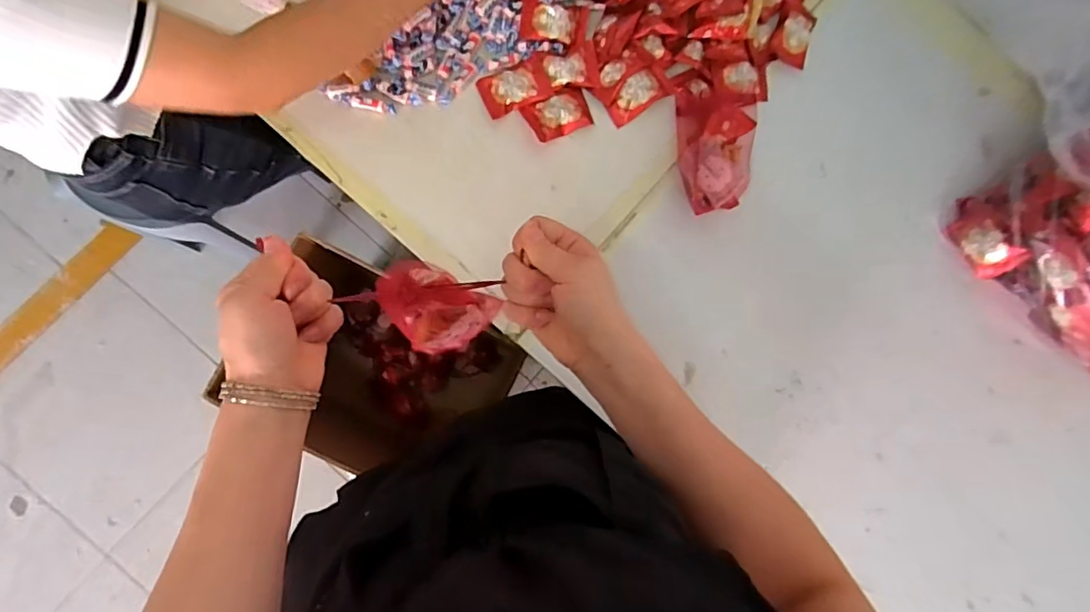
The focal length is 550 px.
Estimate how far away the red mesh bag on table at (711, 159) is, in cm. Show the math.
Edge pixels: (712, 88), (712, 211)
Physical span ≈ 14.2 cm
Apparent span = 211 - 88 = 123 px
Distance = focal length * physical span / apparent span = 550 * 14.2 / 123 = 63.5 cm
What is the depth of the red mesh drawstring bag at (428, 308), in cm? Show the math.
Edge pixels: (334, 299), (478, 334)
Physical span ≈ 11.2 cm
Apparent span = sqrt((478 - 334)^2 + (334 - 299)^2) = 148 px
Distance = focal length * physical span / apparent span = 550 * 11.2 / 148 = 41.6 cm
